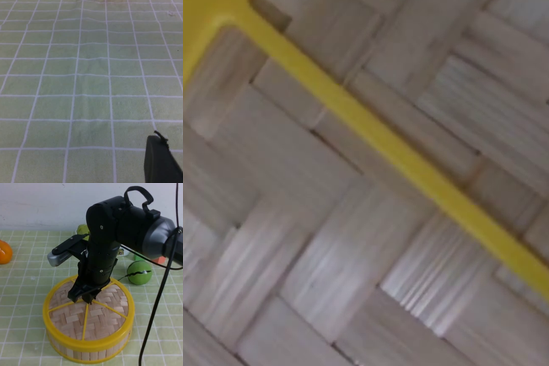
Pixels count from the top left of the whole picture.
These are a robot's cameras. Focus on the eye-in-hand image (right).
pixel <476, 100> depth from viewpoint - 147 millimeters.
pixel <263, 178> depth from viewpoint - 156 millimeters.
pixel <461, 363> depth from viewpoint - 151 millimeters.
pixel <419, 349> depth from viewpoint - 153 millimeters.
pixel <276, 243> depth from viewpoint - 156 millimeters.
pixel <474, 85> depth from viewpoint - 147 millimeters.
distance from camera to pixel <430, 140> - 150 millimeters.
